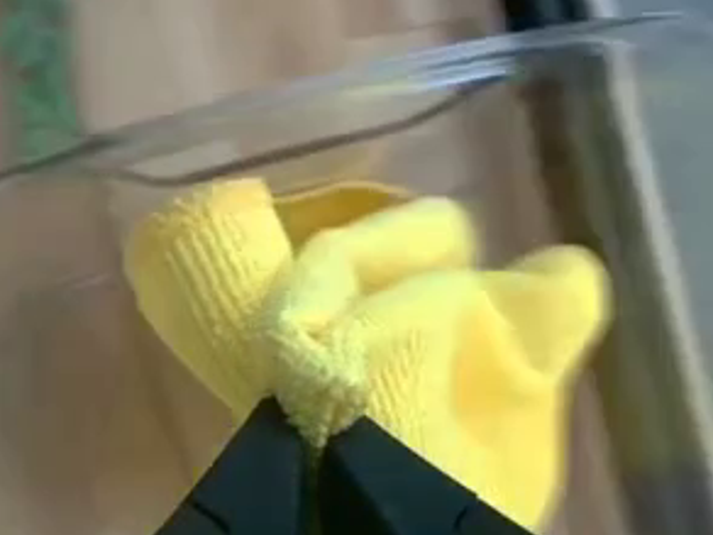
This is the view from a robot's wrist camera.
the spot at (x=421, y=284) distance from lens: 0.162 meters
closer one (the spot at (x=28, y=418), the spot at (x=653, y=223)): the spot at (x=28, y=418)
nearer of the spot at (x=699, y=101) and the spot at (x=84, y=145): the spot at (x=84, y=145)
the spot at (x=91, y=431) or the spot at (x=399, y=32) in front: the spot at (x=91, y=431)
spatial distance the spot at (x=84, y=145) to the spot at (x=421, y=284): 0.108 meters
